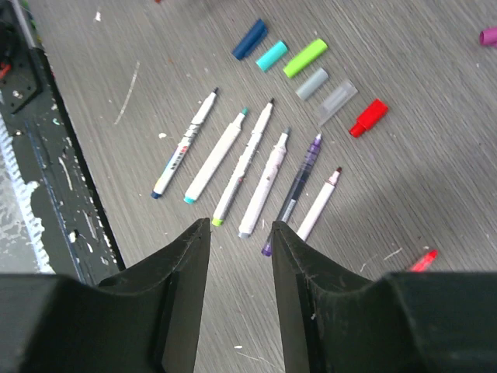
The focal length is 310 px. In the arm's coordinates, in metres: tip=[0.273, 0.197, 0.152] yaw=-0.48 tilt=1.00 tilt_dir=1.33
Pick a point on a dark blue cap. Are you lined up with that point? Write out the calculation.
Dark blue cap: at (258, 33)
Where the gripper would land if lowered vertically: (294, 221)
Error right in the picture ~ -0.029 m
Error up in the picture ~ 0.179 m
Picture right, in the arm's axes = (cos(yaw), sin(yaw)) = (cos(-0.48), sin(-0.48)) = (0.887, -0.462)
Picture up, in the arm's axes = (-sin(yaw), cos(yaw)) = (0.462, 0.887)
Move = error right * picture right + error up * picture up = -0.029 * (0.887, -0.462) + 0.179 * (0.462, 0.887) = (0.057, 0.172) m
New position = tip + move = (0.273, 0.197) + (0.057, 0.172) = (0.330, 0.369) m
Distance to move = sqrt(0.057**2 + 0.172**2) = 0.181 m
Lined up (within 0.02 m)? 0.181 >= 0.02, so no
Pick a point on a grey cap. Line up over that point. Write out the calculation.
Grey cap: at (318, 78)
Where the gripper would land if lowered vertically: (294, 221)
Error right in the picture ~ 0.026 m
Error up in the picture ~ 0.125 m
Picture right, in the arm's axes = (cos(yaw), sin(yaw)) = (cos(-0.48), sin(-0.48)) = (0.887, -0.462)
Picture up, in the arm's axes = (-sin(yaw), cos(yaw)) = (0.462, 0.887)
Move = error right * picture right + error up * picture up = 0.026 * (0.887, -0.462) + 0.125 * (0.462, 0.887) = (0.081, 0.099) m
New position = tip + move = (0.273, 0.197) + (0.081, 0.099) = (0.354, 0.296) m
Distance to move = sqrt(0.081**2 + 0.099**2) = 0.128 m
Lined up before the move (within 0.02 m)? 0.128 >= 0.02, so no
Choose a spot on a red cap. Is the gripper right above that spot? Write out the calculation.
Red cap: at (375, 112)
Where the gripper would land if lowered vertically: (294, 221)
Error right in the picture ~ 0.071 m
Error up in the picture ~ 0.089 m
Picture right, in the arm's axes = (cos(yaw), sin(yaw)) = (cos(-0.48), sin(-0.48)) = (0.887, -0.462)
Picture up, in the arm's axes = (-sin(yaw), cos(yaw)) = (0.462, 0.887)
Move = error right * picture right + error up * picture up = 0.071 * (0.887, -0.462) + 0.089 * (0.462, 0.887) = (0.104, 0.046) m
New position = tip + move = (0.273, 0.197) + (0.104, 0.046) = (0.377, 0.243) m
Distance to move = sqrt(0.104**2 + 0.046**2) = 0.114 m
Lined up (within 0.02 m)? 0.114 >= 0.02, so no
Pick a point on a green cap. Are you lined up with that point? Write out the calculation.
Green cap: at (313, 50)
Where the gripper would land if lowered vertically: (294, 221)
Error right in the picture ~ 0.022 m
Error up in the picture ~ 0.150 m
Picture right, in the arm's axes = (cos(yaw), sin(yaw)) = (cos(-0.48), sin(-0.48)) = (0.887, -0.462)
Picture up, in the arm's axes = (-sin(yaw), cos(yaw)) = (0.462, 0.887)
Move = error right * picture right + error up * picture up = 0.022 * (0.887, -0.462) + 0.150 * (0.462, 0.887) = (0.089, 0.123) m
New position = tip + move = (0.273, 0.197) + (0.089, 0.123) = (0.362, 0.320) m
Distance to move = sqrt(0.089**2 + 0.123**2) = 0.152 m
Lined up (within 0.02 m)? 0.152 >= 0.02, so no
